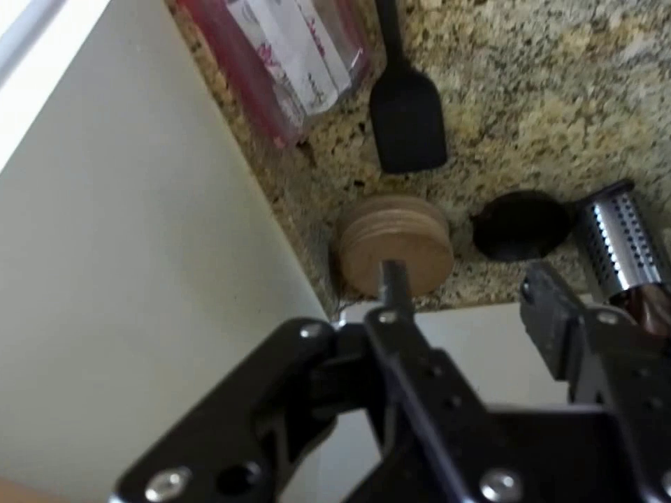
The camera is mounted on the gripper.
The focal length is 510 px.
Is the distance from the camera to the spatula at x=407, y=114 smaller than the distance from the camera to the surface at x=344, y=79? Nope
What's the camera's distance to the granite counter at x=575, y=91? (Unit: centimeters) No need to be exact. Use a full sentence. The distance from the camera to the granite counter at x=575, y=91 is 65 centimeters.
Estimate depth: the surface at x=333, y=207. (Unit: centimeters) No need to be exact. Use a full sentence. Measured from the camera, the surface at x=333, y=207 is 84 centimeters away.
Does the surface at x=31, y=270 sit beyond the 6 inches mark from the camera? Yep
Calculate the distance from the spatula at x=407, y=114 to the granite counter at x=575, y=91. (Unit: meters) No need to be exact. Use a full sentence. A straight line from the spatula at x=407, y=114 to the granite counter at x=575, y=91 would be 0.22 meters long.
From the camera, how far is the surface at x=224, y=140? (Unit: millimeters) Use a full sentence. From the lens, the surface at x=224, y=140 is about 589 millimeters away.
